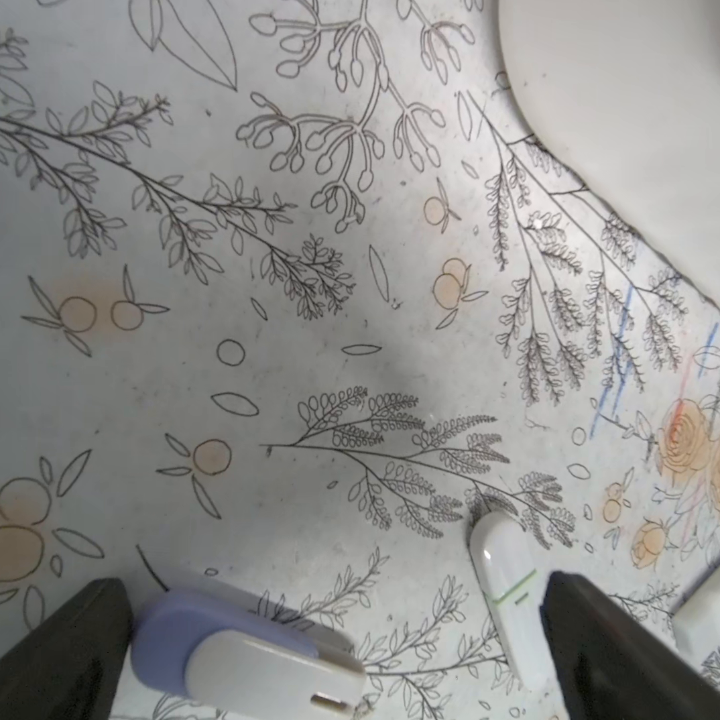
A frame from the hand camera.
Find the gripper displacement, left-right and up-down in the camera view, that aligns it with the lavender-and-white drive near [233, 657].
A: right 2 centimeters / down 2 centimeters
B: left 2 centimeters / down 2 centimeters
B
